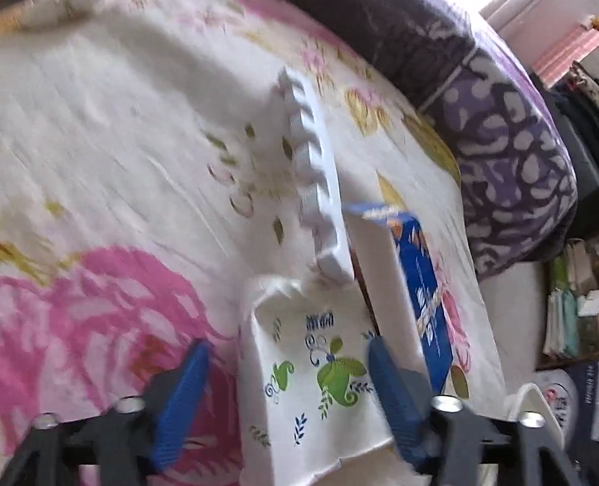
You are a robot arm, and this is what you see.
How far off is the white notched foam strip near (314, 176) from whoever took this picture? I'd say 13.4 cm.
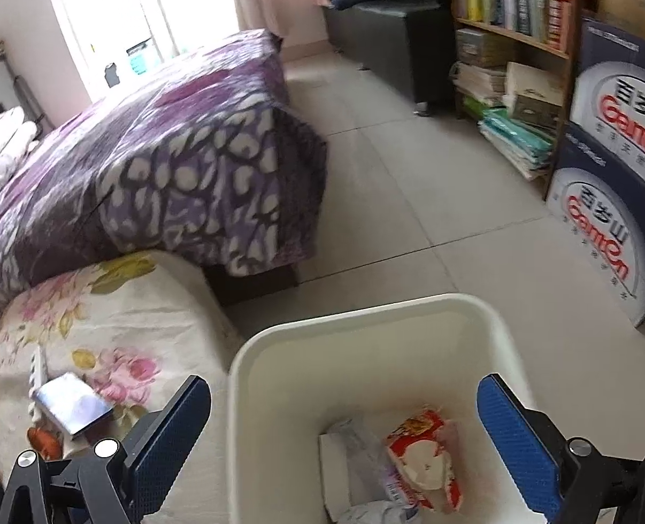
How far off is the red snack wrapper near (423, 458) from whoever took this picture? I'd say 32.6 cm.
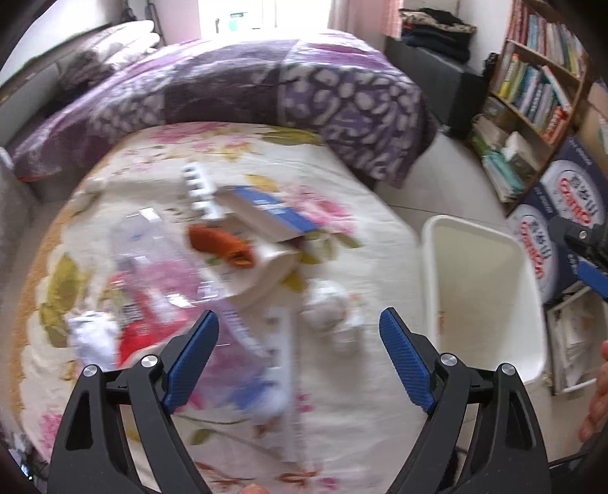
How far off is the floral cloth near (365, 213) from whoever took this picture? I'd say 28.4 cm.
